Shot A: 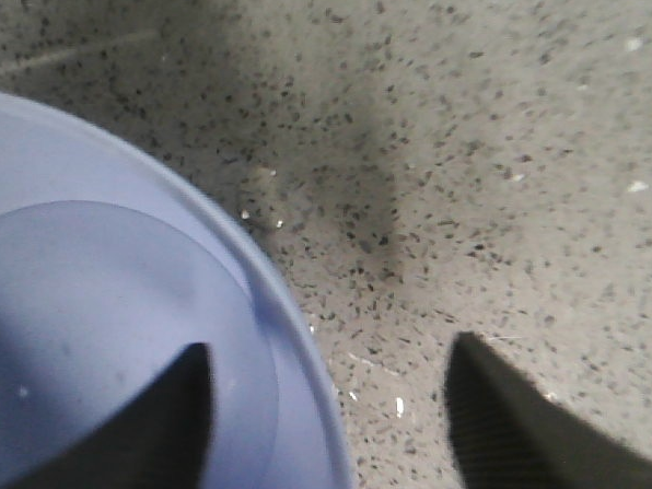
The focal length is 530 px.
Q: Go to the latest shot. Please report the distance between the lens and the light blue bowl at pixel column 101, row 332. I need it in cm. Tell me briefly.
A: Estimated at 15.5 cm.
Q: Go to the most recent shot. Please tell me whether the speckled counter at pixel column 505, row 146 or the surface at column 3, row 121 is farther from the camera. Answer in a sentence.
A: The speckled counter at pixel column 505, row 146 is farther.
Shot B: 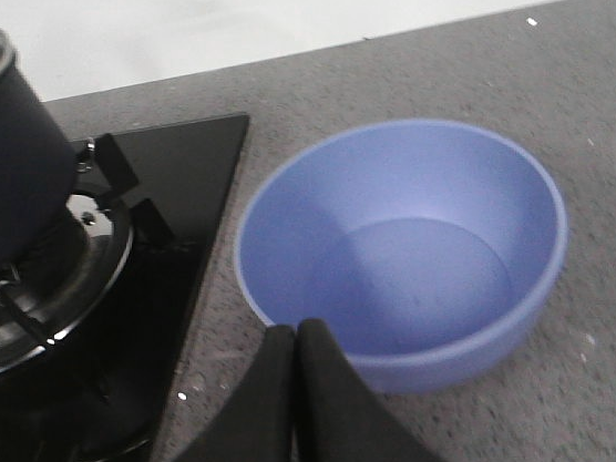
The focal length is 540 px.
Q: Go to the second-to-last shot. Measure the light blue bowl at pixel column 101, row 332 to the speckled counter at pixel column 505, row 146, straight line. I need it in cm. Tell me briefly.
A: Roughly 12.9 cm in a straight line.
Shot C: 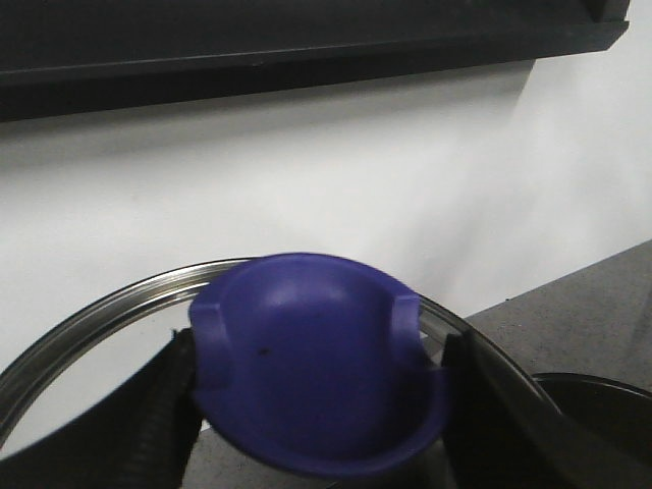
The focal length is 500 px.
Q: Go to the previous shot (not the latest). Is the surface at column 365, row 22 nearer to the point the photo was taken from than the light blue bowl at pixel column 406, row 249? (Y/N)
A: N
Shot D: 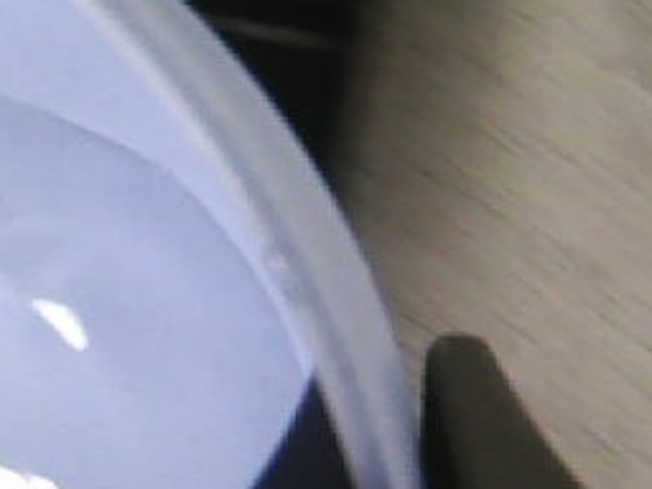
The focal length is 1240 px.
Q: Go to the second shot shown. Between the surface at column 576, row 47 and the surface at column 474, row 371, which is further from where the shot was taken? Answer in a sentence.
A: The more distant is the surface at column 576, row 47.
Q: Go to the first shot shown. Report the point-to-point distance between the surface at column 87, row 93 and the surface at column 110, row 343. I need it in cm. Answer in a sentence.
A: I get 7.4 cm.
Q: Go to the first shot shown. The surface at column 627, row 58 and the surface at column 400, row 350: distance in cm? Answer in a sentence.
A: I'd say 10.7 cm.
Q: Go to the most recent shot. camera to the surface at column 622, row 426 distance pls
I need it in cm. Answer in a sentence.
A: I'd say 30.3 cm.
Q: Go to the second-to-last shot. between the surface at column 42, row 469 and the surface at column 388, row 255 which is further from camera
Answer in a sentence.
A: The surface at column 388, row 255 is farther.
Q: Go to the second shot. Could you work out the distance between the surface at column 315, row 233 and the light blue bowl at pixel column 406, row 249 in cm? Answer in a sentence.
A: It comes to 5.3 cm.
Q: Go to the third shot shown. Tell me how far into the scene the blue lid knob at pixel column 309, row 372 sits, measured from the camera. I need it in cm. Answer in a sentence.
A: That's 11.7 cm.
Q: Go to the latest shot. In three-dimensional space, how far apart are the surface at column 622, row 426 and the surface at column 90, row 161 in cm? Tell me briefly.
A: Straight line: 19.1 cm.
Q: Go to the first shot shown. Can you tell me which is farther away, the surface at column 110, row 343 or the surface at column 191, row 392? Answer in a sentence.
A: The surface at column 110, row 343 is deeper.
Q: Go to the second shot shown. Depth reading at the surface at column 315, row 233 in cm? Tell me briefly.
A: Depth: 31.7 cm.
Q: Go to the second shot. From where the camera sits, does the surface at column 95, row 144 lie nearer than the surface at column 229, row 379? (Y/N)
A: N
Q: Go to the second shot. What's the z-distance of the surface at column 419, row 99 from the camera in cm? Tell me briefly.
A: Estimated at 43.9 cm.
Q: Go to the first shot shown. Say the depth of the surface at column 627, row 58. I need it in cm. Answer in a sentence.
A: I'd estimate 15.3 cm.
